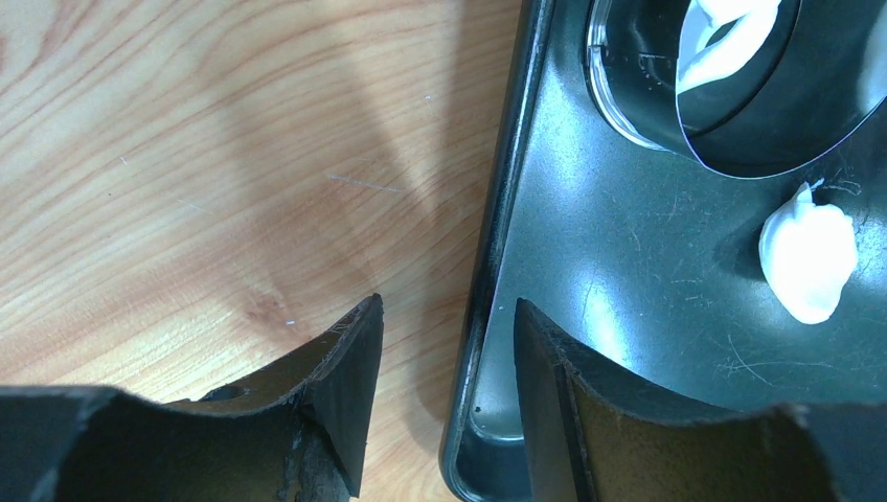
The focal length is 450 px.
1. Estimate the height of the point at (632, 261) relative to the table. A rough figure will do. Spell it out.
Zero inches.
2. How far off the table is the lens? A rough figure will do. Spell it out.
Five inches.
